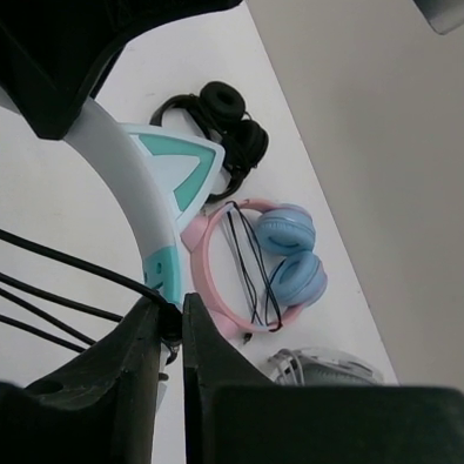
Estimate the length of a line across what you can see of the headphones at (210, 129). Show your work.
Physical size ≈ 13.9 cm
Edges: (185, 94), (245, 178)
Apparent size = sqrt((245 - 185)^2 + (178 - 94)^2) = 103 px
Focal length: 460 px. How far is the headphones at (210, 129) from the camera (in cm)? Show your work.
Distance = focal length * physical size / apparent size = 460 * 13.9 / 103 = 62.1 cm
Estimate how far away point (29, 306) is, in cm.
41.9
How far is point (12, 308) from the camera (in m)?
0.418
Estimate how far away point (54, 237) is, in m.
0.462
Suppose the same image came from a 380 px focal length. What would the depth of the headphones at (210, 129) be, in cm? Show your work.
Distance = focal length * physical size / apparent size = 380 * 13.9 / 103 = 51.3 cm
